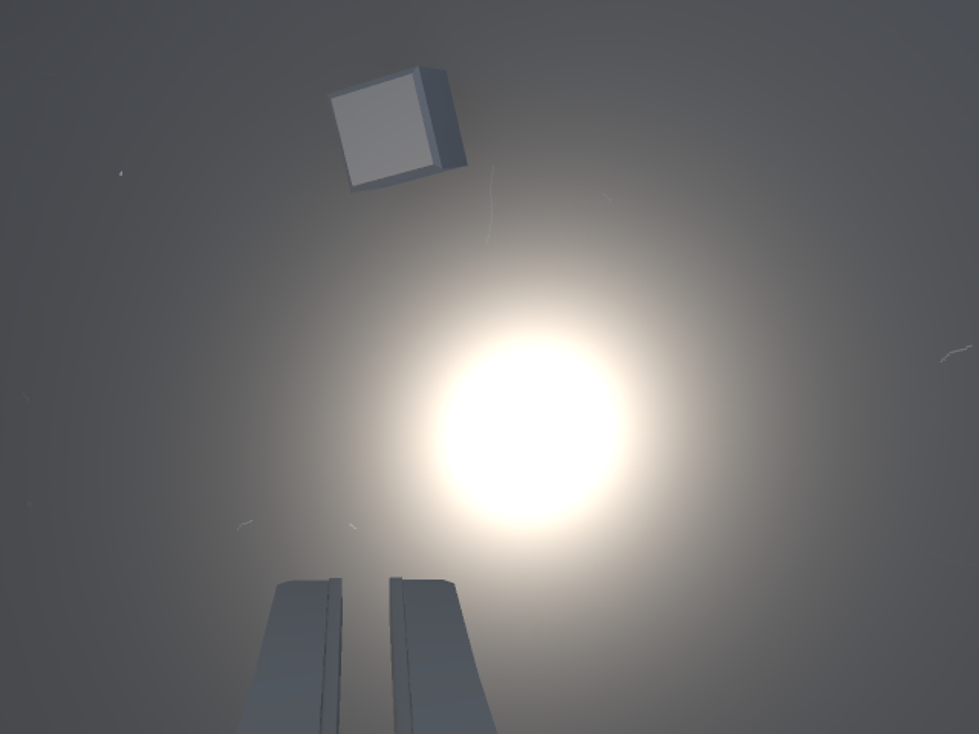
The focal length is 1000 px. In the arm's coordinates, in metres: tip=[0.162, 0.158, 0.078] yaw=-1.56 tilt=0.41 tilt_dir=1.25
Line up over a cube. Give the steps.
Cube: at (396, 129)
Where the gripper would land: (568, 366)
Offset right in the picture ≈ -0.032 m
Offset up in the picture ≈ 0.051 m
Picture right, in the arm's axes = (cos(yaw), sin(yaw)) = (cos(-1.56), sin(-1.56)) = (0.011, -1.000)
Picture up, in the arm's axes = (-sin(yaw), cos(yaw)) = (1.000, 0.011)
Move = offset right × picture right + offset up × picture up = -0.032 × (0.011, -1.000) + 0.051 × (1.000, 0.011) = (0.051, 0.033) m
Goal = tip + move = (0.162, 0.158) + (0.051, 0.033) = (0.213, 0.191) m
Distance to move = √(0.051² + 0.033²) = 0.061 m
Lined up before moving (within 0.02 m)? 0.061 ≥ 0.02, so no
